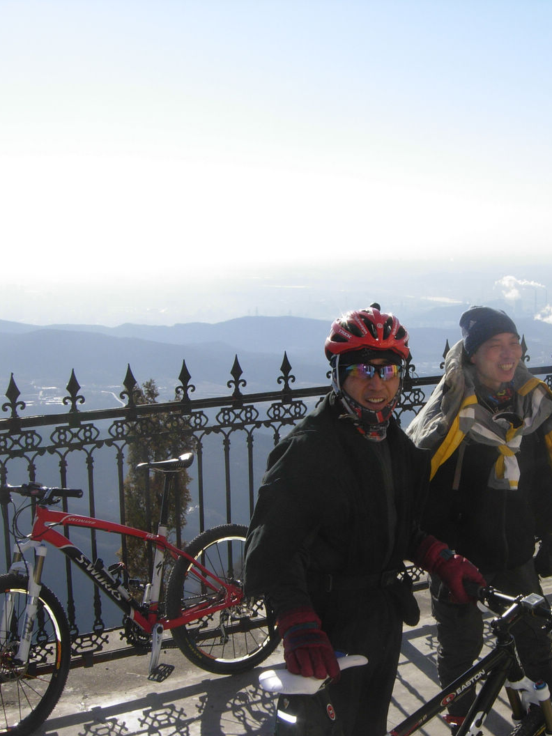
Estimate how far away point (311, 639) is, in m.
2.585
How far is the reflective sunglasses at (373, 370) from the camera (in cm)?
286.0
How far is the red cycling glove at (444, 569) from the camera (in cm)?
318.0
